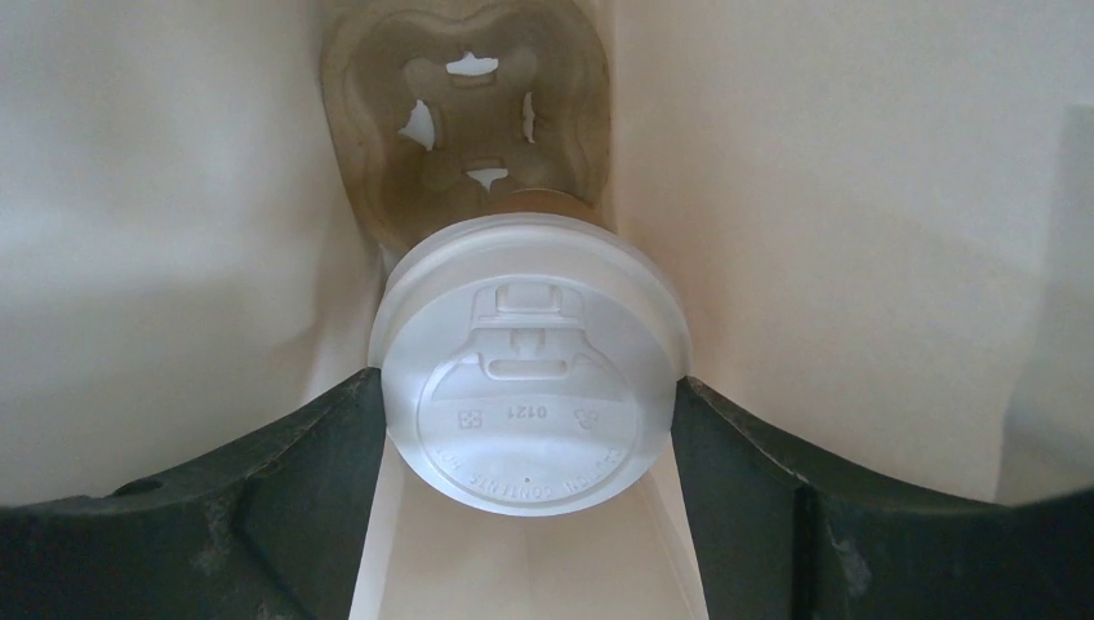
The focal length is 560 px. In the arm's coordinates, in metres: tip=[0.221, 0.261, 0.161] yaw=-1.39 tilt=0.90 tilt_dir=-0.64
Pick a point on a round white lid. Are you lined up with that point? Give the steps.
Round white lid: pixel (529, 349)
Spot straight below the gripper: (529, 384)
Gap right in the picture: about -0.010 m
Gap up in the picture: about 0.016 m
Picture right, in the arm's axes = (cos(yaw), sin(yaw)) = (cos(-1.39), sin(-1.39)) = (0.180, -0.984)
Picture up, in the arm's axes = (-sin(yaw), cos(yaw)) = (0.984, 0.180)
Move = gap right * picture right + gap up * picture up = -0.010 * (0.180, -0.984) + 0.016 * (0.984, 0.180) = (0.014, 0.013) m
New position = tip + move = (0.221, 0.261) + (0.014, 0.013) = (0.235, 0.274) m
Distance to move = sqrt(0.014^2 + 0.013^2) = 0.019 m
Lined up (within 0.02 m)? 0.019 < 0.02, so yes
